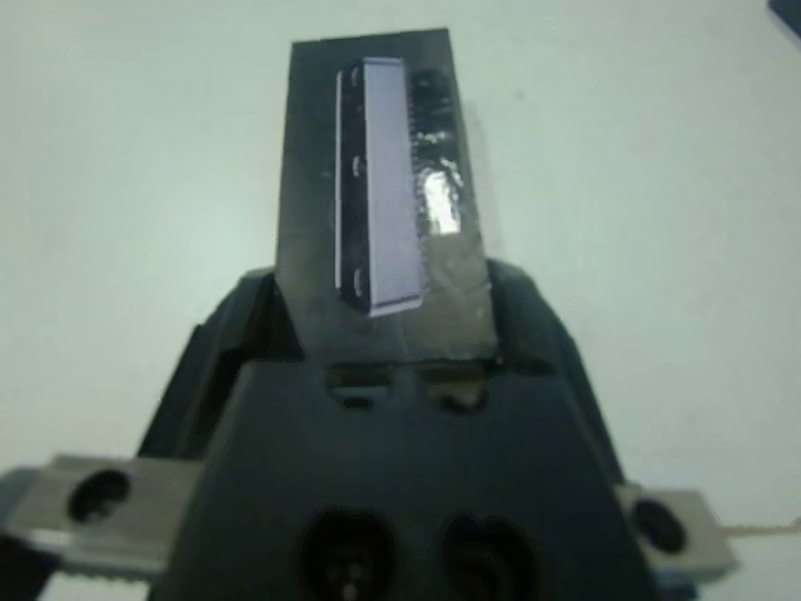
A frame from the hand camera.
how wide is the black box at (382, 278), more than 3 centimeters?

yes

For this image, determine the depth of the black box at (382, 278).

93 millimeters

